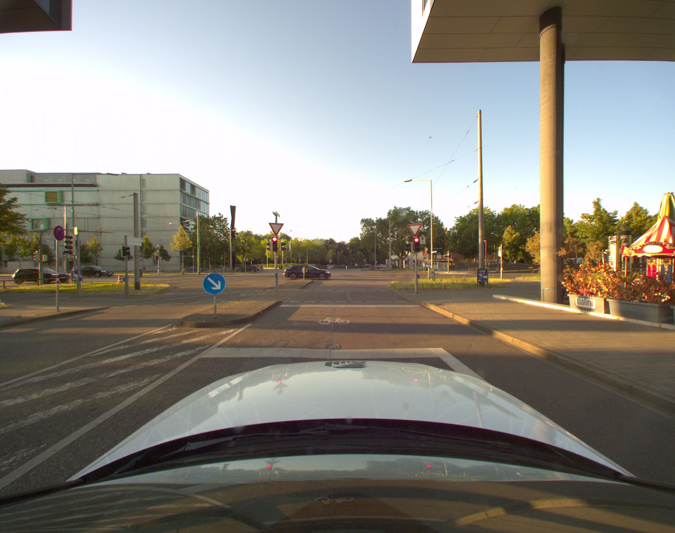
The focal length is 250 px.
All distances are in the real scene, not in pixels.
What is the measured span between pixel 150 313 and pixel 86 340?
3.58m

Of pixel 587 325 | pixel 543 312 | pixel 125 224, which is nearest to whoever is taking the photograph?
pixel 587 325

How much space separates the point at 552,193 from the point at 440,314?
6.21m

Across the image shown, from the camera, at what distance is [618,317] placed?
6.35 metres

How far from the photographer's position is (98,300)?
13325 mm

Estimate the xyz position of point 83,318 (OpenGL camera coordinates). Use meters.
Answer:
(-8.94, -1.81, -8.71)

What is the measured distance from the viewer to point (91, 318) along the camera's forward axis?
8.53 metres

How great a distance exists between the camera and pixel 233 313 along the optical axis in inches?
299

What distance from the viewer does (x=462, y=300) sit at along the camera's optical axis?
1050cm

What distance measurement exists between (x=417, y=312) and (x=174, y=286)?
65.9 feet

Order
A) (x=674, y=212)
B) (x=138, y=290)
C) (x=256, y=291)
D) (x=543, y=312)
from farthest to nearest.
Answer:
(x=138, y=290) → (x=256, y=291) → (x=674, y=212) → (x=543, y=312)

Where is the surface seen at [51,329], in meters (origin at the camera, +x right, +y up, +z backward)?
(-8.12, -1.77, -7.05)

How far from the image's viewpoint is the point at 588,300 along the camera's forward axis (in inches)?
278

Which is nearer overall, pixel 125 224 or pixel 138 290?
pixel 138 290

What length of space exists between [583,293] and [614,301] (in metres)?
1.08

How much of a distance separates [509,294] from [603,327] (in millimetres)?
7141

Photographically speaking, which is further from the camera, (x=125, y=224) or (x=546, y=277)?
(x=125, y=224)

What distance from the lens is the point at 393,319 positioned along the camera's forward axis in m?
7.38

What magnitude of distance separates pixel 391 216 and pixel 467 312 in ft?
190

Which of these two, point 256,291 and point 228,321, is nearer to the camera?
point 228,321

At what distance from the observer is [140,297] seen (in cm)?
1438

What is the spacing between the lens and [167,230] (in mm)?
68617

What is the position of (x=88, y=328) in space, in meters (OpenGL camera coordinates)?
(-6.96, -1.71, -6.93)
